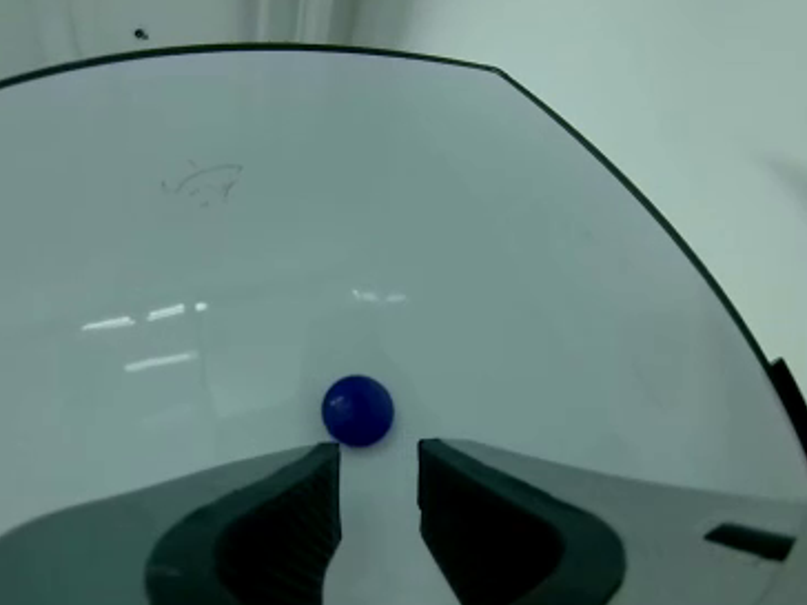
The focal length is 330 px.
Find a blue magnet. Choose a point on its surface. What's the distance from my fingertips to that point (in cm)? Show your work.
Where the fingertips would meet: at (394, 434), depth ≈ 11.0 cm
Blue magnet: at (358, 408), depth ≈ 12.6 cm
Forward = object depth - fingertip depth = 12.6 - 11.0 = 1.6 cm
Right of the fingertips ≈ -1.3 cm
Down from the fingertips ≈ -0.3 cm
Total distance = √(forward² + right² + down²) = √(1.6² + (-1.3)² + (-0.3)²) = 2.1 cm
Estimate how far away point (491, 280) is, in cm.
19.6
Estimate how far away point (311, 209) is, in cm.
19.8
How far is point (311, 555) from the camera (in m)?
0.076
